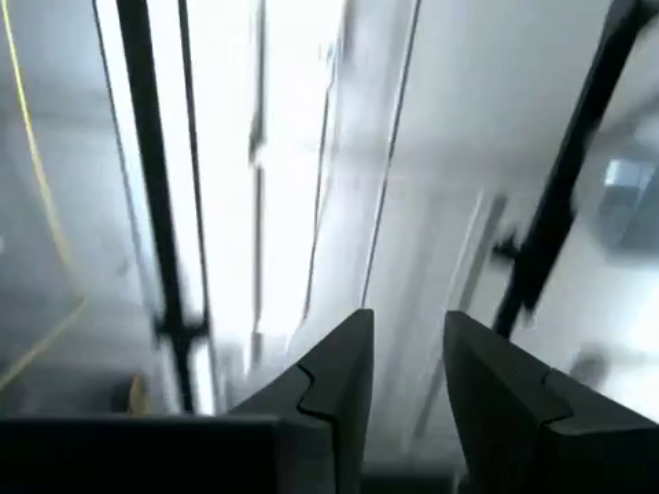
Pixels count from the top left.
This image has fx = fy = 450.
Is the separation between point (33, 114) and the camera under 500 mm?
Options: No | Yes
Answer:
No
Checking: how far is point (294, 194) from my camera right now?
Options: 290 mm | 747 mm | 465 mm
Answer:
747 mm
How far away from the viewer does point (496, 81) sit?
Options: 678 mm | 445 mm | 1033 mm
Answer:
678 mm
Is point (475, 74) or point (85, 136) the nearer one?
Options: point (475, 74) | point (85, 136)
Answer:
point (475, 74)
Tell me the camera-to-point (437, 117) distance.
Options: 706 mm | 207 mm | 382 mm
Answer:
706 mm
